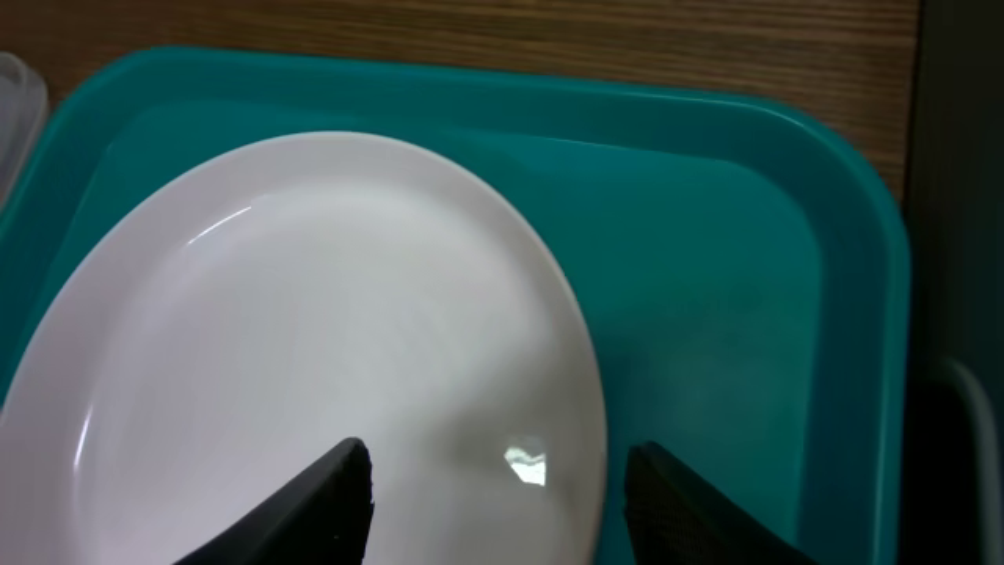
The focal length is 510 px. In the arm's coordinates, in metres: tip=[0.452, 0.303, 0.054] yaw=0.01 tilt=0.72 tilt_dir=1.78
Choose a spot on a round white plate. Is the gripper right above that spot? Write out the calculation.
Round white plate: at (322, 298)
Going straight down, the gripper lands at: (526, 453)
Error right in the picture ≈ -0.069 m
Error up in the picture ≈ 0.048 m
Picture right, in the arm's axes = (cos(yaw), sin(yaw)) = (cos(0.01), sin(0.01)) = (1.000, 0.010)
Picture up, in the arm's axes = (-sin(yaw), cos(yaw)) = (-0.010, 1.000)
Move = error right × picture right + error up × picture up = -0.069 × (1.000, 0.010) + 0.048 × (-0.010, 1.000) = (-0.069, 0.047) m
New position = tip + move = (0.452, 0.303) + (-0.069, 0.047) = (0.383, 0.350) m
Length of the move = √((-0.069)² + 0.047²) = 0.083 m
Lined up (within 0.02 m)? 0.083 ≥ 0.02, so no
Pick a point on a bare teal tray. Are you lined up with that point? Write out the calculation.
Bare teal tray: at (712, 214)
Going straight down, the gripper lands at: (526, 453)
Error right in the picture ≈ 0.058 m
Error up in the picture ≈ 0.070 m
Picture right, in the arm's axes = (cos(yaw), sin(yaw)) = (cos(0.01), sin(0.01)) = (1.000, 0.010)
Picture up, in the arm's axes = (-sin(yaw), cos(yaw)) = (-0.010, 1.000)
Move = error right × picture right + error up × picture up = 0.058 × (1.000, 0.010) + 0.070 × (-0.010, 1.000) = (0.057, 0.071) m
New position = tip + move = (0.452, 0.303) + (0.057, 0.071) = (0.509, 0.374) m
Length of the move = √(0.057² + 0.071²) = 0.091 m
Lined up (within 0.02 m)? 0.091 ≥ 0.02, so no
